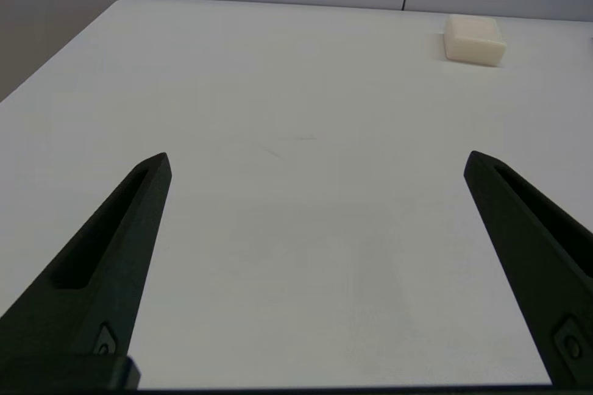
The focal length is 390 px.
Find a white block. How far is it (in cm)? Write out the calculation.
Pixel: (475, 45)
Edges: (443, 35), (505, 43)
Size in the image = sqrt((505 - 443)**2 + (43 - 35)**2) = 63 px
Actual size ~ 6.8 cm
Distance = focal length * actual size / size in the image = 390 * 6.8 / 63 = 42.1 cm
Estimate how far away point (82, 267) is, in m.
0.080
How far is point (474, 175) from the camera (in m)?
0.115
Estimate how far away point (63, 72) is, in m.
0.403
